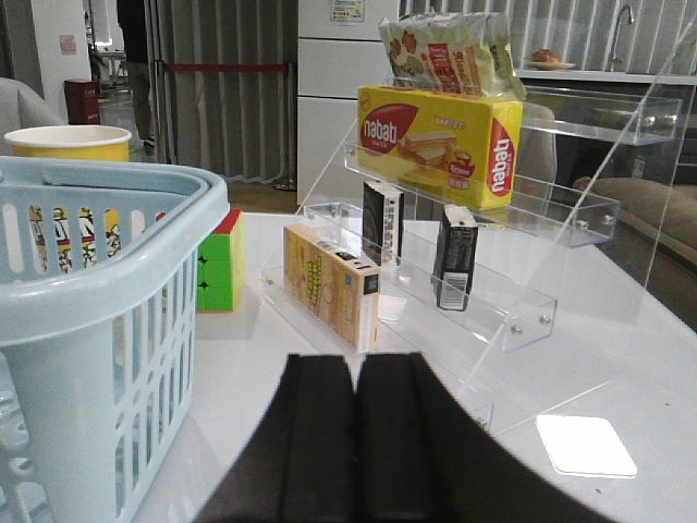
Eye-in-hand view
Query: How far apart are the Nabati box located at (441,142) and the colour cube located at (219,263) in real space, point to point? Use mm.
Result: 254
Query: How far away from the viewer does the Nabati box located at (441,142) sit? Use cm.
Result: 48.4
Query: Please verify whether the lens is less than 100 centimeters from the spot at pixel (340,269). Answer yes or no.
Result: Yes
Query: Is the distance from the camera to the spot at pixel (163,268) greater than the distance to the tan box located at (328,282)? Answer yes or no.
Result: No
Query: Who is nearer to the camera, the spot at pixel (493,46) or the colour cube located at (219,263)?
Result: spot at pixel (493,46)
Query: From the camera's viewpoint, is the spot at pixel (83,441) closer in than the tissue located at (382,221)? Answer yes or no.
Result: Yes
